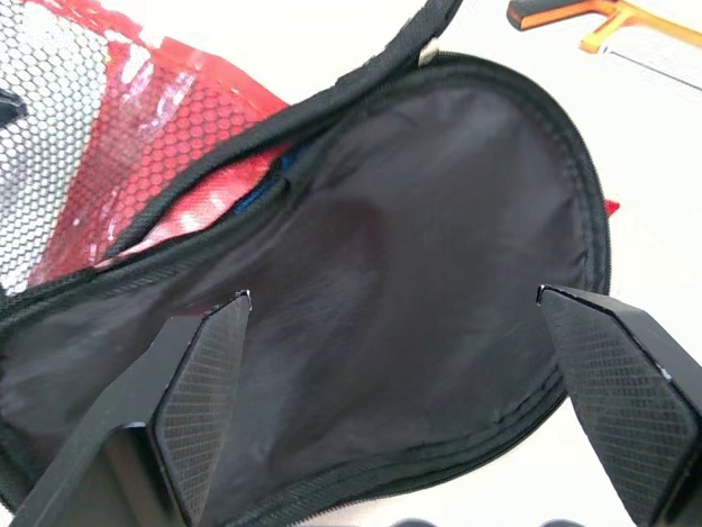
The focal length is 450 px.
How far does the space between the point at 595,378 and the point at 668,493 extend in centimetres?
2.2

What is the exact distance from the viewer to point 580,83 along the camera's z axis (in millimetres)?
391

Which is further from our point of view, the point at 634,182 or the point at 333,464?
the point at 634,182

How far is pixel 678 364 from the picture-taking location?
67 millimetres

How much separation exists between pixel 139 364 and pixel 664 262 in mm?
319

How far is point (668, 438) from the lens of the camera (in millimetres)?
65

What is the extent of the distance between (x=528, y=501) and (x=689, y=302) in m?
0.159

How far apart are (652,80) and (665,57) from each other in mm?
33

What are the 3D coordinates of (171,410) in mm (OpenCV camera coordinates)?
(-27, 22, 65)

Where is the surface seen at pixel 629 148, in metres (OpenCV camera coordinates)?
(0.218, -0.090, 0.348)

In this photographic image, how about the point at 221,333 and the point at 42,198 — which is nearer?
the point at 221,333

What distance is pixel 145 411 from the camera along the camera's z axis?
0.062 m

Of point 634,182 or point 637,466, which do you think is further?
point 634,182

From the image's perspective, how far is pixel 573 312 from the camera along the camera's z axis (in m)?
0.093

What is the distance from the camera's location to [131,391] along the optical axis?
6.5 centimetres

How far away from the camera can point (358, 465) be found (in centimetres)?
21.7

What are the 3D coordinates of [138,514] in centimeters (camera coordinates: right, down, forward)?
(-3.1, 3.6, 6.3)

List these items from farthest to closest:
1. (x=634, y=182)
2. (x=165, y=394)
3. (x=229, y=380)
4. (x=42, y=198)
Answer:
(x=634, y=182) → (x=42, y=198) → (x=229, y=380) → (x=165, y=394)

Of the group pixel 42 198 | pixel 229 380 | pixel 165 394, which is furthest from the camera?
pixel 42 198

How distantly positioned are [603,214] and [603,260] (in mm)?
26

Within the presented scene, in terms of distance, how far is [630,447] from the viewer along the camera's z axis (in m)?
0.074

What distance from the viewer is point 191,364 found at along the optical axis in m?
0.073

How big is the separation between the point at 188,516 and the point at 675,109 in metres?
0.455
